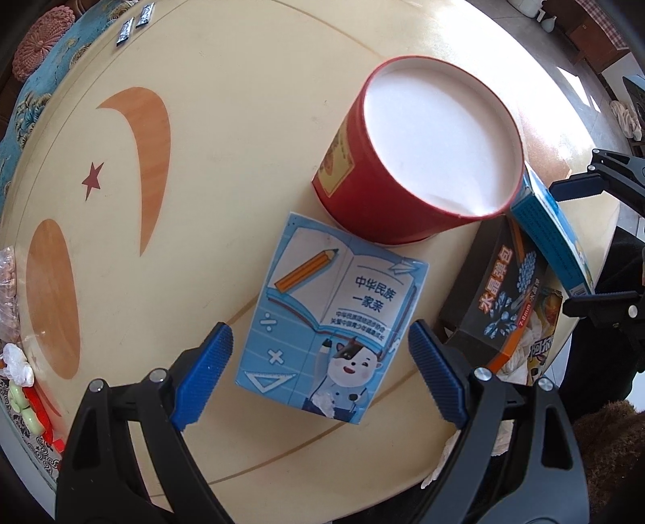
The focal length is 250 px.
- Can you tell how far point (325, 360) is from the camera?
- 9.6 cm
- Quick one: depth of point (329, 442)?
- 14.2 cm
- What's the range from the camera to point (502, 268)?
- 11.0 cm
